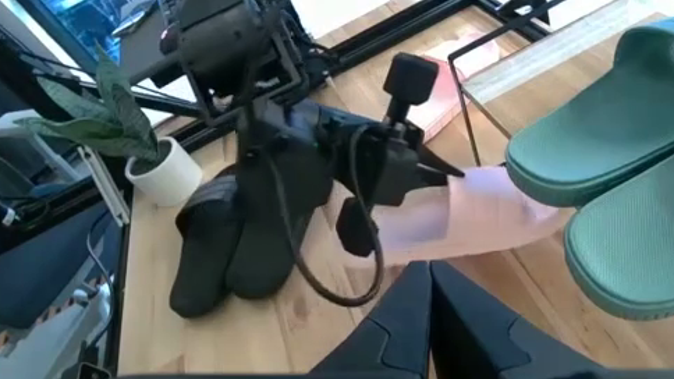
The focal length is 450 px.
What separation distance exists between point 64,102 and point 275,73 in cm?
48.0

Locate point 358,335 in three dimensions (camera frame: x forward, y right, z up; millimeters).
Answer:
(68, 3, -22)

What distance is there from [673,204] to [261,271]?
44.3 cm

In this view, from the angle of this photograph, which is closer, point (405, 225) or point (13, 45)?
point (405, 225)

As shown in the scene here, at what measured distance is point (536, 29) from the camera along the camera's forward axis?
68.2 cm

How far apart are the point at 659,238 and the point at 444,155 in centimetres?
38.3

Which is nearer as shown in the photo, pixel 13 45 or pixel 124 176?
pixel 13 45

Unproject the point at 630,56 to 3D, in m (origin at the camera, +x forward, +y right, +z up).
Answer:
(0.335, 0.233, 0.106)

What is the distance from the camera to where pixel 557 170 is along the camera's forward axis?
293mm

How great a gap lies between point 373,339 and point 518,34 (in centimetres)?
75.4

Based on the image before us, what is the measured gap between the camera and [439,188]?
0.408 meters

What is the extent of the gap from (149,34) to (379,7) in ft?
2.042

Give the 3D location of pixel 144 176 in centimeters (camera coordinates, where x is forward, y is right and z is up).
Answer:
(74.3, -29.9, 2.0)

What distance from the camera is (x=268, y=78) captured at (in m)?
0.358

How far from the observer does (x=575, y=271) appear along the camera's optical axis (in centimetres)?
24.4

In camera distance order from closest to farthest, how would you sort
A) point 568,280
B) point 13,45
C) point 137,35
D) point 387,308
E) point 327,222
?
point 387,308 → point 568,280 → point 327,222 → point 13,45 → point 137,35

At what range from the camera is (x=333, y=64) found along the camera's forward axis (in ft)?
2.820

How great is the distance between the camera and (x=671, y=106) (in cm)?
30.1

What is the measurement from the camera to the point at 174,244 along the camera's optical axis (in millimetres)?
716

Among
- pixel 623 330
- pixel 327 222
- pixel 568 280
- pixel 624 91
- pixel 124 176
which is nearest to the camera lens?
pixel 624 91

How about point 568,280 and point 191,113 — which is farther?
point 191,113

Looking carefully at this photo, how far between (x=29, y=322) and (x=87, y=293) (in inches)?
9.82

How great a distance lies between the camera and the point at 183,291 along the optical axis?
1.948 ft
